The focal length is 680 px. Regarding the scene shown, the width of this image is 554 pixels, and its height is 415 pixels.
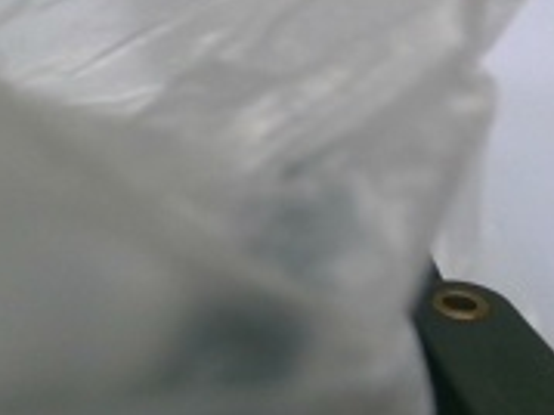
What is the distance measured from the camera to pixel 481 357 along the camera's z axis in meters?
0.065

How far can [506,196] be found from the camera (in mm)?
167

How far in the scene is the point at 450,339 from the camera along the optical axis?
0.068m

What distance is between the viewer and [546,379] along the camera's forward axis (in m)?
0.062

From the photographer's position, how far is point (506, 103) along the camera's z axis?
18.3 centimetres

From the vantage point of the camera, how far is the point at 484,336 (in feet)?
0.225

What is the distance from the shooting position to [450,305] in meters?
0.075
